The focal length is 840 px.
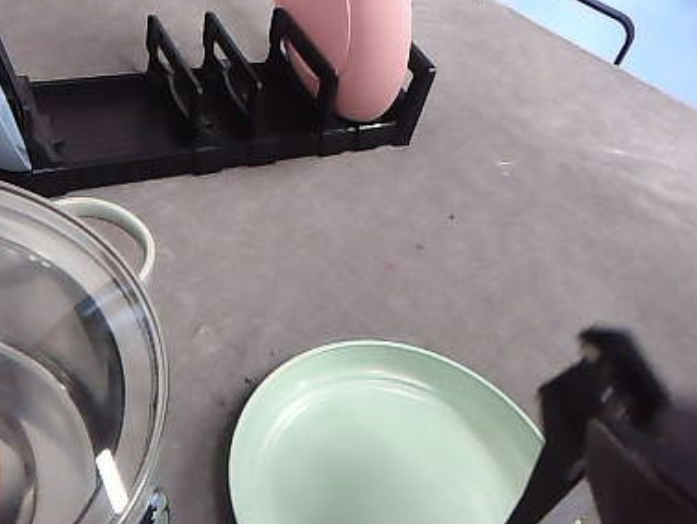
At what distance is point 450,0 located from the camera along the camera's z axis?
981mm

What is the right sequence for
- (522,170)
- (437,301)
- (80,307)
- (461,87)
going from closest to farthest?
(80,307)
(437,301)
(522,170)
(461,87)

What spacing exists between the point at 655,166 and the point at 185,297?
495 millimetres

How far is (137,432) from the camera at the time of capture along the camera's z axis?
1.097ft

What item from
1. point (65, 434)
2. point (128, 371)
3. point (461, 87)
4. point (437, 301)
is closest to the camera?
point (128, 371)

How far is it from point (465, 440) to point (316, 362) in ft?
0.35

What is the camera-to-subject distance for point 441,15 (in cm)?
94.8

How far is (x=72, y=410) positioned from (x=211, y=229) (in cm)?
21.6

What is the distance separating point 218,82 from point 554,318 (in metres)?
0.34

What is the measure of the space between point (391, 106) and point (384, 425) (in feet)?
1.01

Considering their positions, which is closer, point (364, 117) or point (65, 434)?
point (65, 434)

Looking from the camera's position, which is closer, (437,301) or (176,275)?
(176,275)

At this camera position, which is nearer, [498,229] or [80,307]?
[80,307]

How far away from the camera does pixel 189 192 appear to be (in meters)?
0.64

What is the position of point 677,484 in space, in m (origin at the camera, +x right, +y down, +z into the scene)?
(0.039, 0.027, 0.105)

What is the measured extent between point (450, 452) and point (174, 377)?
0.18m

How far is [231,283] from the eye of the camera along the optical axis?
58.5 centimetres

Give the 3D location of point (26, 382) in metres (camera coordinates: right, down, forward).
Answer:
(-0.170, 0.064, 0.436)

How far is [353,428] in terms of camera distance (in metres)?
0.52

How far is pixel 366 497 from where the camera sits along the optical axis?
0.49 meters

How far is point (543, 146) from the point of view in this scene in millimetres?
804

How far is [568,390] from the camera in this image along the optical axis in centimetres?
36.1

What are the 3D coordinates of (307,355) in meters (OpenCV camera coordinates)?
(-0.026, 0.058, 0.524)
